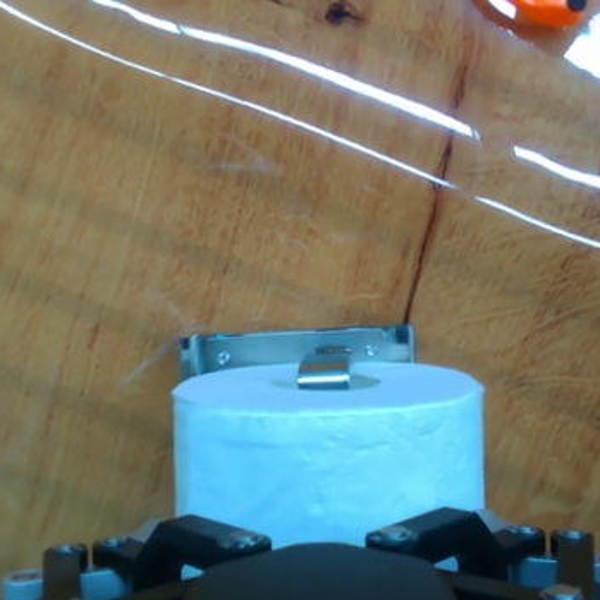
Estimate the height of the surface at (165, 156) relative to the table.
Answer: 0.000 metres
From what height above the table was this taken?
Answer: 0.344 metres
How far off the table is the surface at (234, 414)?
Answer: 0.111 metres
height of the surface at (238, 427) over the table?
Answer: 0.112 metres
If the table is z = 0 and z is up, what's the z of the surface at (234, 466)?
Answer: 0.111 metres
